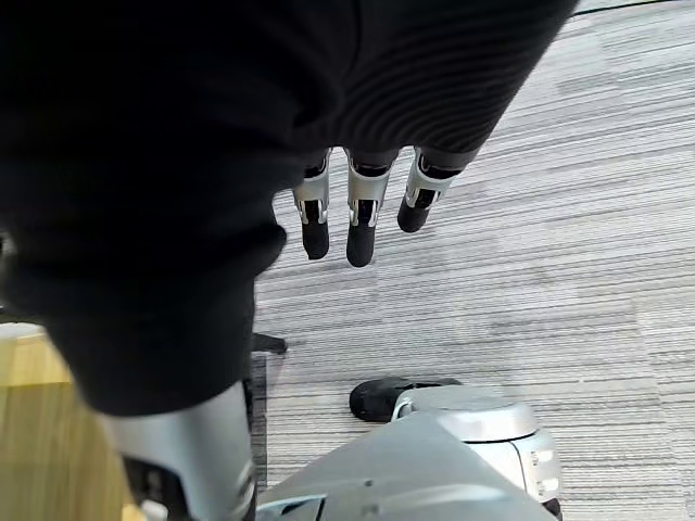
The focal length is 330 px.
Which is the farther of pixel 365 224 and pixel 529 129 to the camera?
pixel 529 129

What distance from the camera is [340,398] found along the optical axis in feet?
1.711

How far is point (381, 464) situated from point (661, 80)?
73.1 cm

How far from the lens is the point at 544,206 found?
50.4 centimetres

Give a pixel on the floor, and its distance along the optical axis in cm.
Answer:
[543, 163], 51.9 cm

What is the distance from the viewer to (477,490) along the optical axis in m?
0.093

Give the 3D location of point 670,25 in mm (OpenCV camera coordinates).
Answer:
(559, -416, 514)

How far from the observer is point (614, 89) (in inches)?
20.27

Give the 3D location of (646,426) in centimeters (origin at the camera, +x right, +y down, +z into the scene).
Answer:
(39.9, 19.8, 41.0)

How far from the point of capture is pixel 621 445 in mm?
413

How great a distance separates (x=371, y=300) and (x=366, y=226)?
1.278 feet

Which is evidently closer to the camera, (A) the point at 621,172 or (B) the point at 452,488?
(B) the point at 452,488

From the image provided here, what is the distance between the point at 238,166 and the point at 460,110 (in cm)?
5.2

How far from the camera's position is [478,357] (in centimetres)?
48.1

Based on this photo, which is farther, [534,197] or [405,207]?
[534,197]

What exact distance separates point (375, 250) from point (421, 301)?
11.8cm

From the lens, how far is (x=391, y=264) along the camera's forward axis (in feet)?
1.803

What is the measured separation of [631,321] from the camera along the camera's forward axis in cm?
44.0
